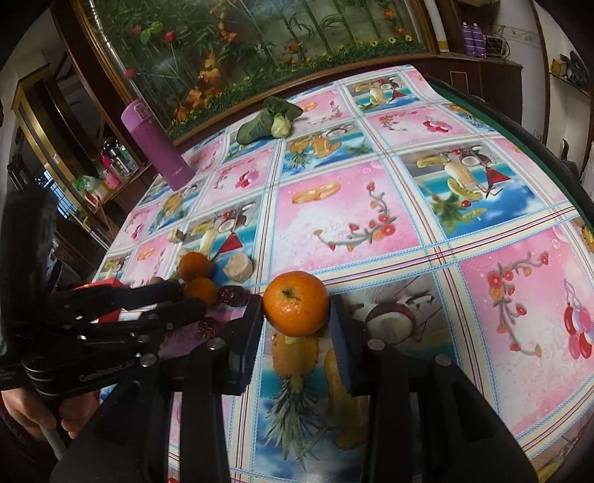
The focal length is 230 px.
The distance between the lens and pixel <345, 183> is 23.0 centimeters.
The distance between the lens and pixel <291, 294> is 10.8 centimeters.
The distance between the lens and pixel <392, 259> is 15.5 centimeters.
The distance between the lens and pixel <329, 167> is 26.2 centimeters.
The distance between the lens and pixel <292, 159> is 31.5 centimeters.
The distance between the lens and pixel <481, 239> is 12.9 centimeters.
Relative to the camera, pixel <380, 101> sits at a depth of 35.7 centimeters.
